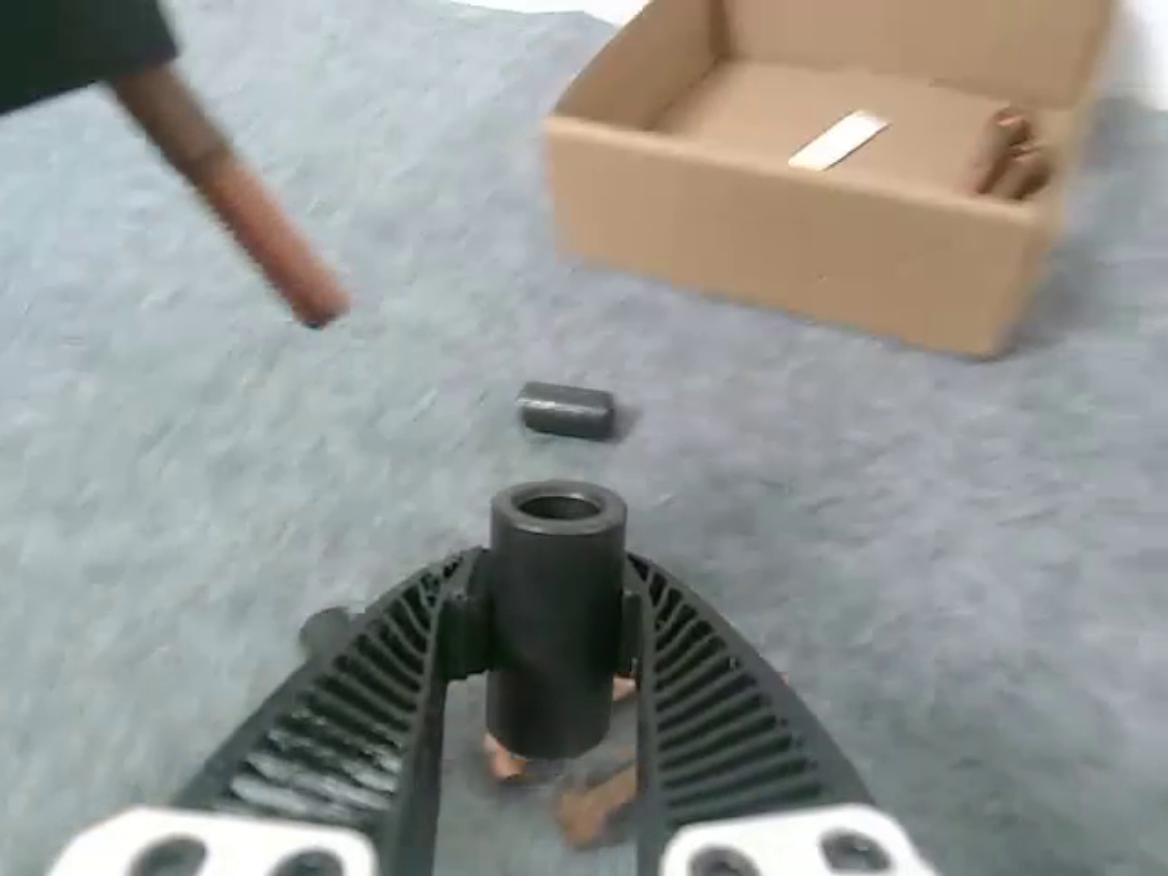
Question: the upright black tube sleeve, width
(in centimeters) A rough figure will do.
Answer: 2

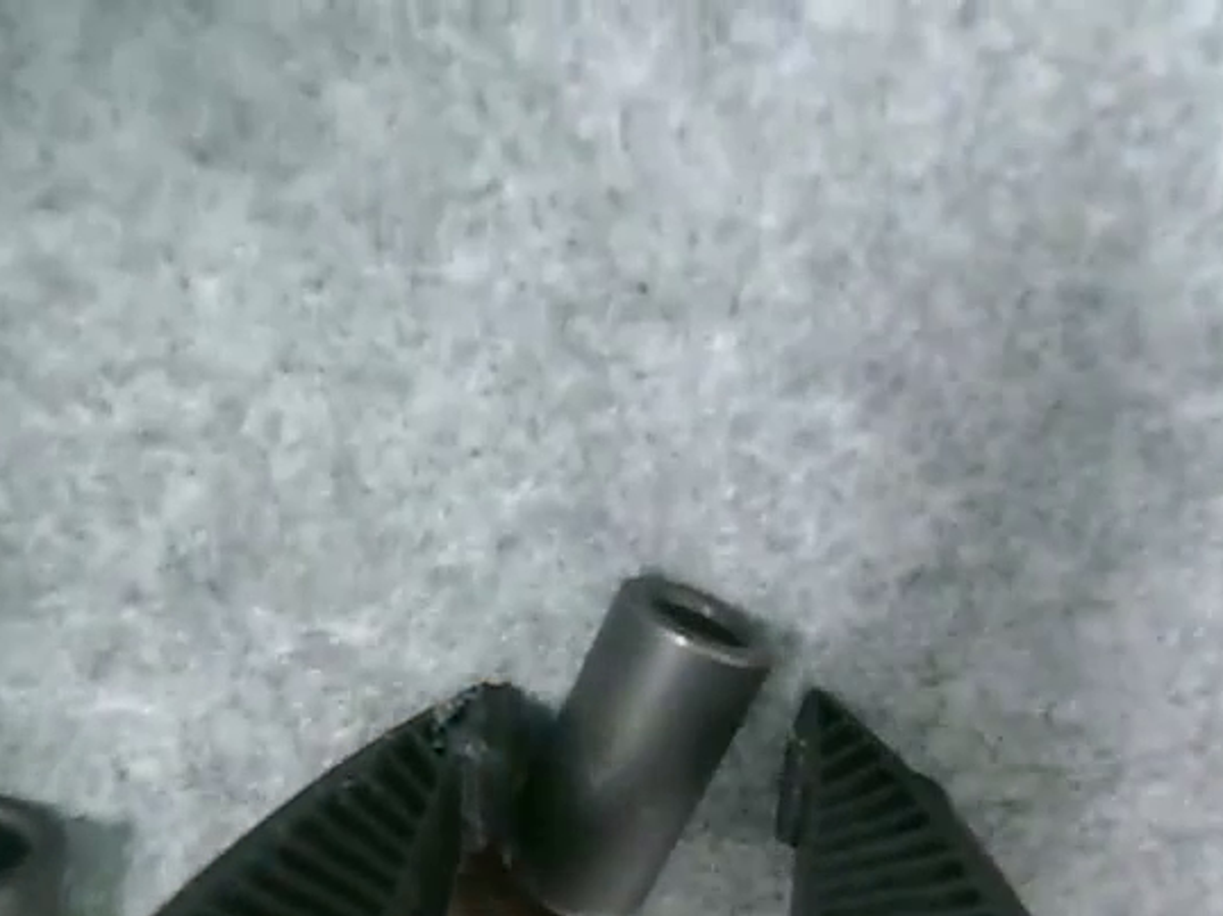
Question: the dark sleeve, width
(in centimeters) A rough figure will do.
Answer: 2

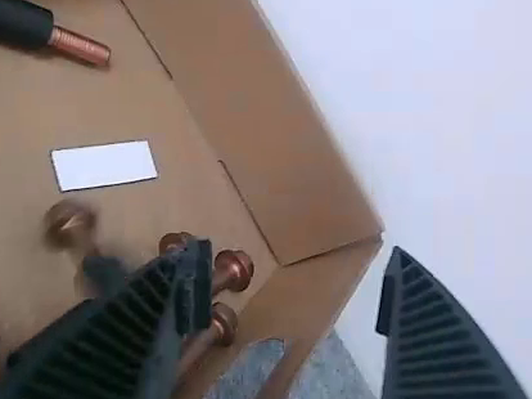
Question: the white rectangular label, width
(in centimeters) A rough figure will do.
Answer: 2

